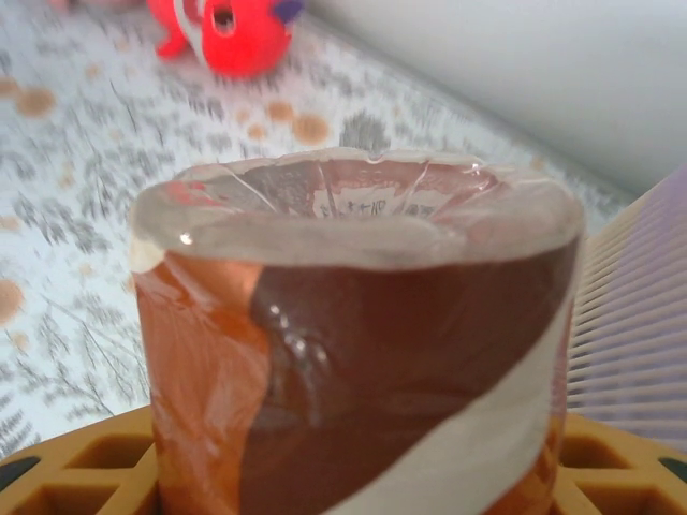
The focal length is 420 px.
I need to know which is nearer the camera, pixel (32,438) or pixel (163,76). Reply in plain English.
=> Pixel (32,438) is in front.
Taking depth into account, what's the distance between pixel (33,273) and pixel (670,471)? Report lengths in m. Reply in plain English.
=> approx 0.461 meters
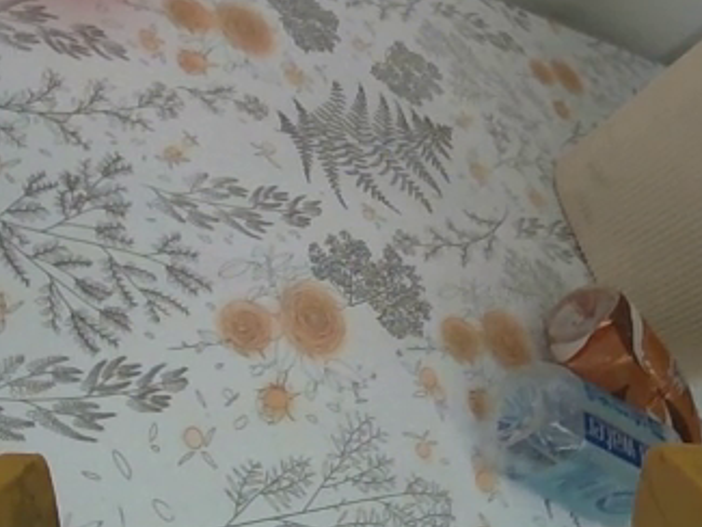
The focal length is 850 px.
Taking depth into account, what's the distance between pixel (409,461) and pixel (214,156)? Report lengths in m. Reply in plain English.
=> approx 0.188 meters
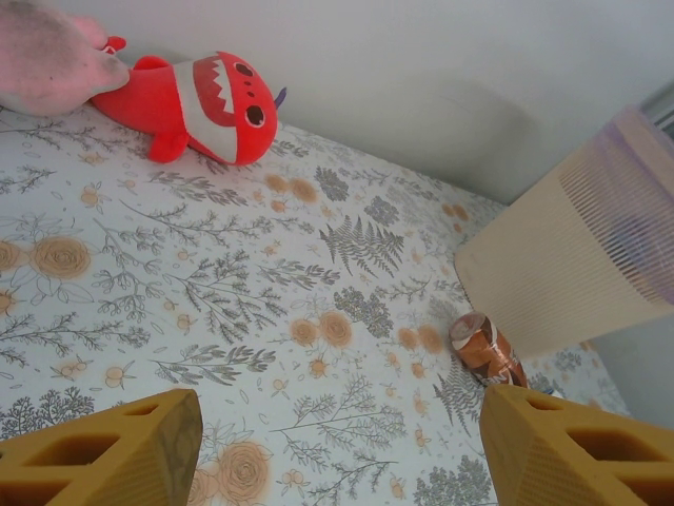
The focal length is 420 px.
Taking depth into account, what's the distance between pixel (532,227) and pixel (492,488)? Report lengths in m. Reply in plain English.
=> approx 0.326 meters
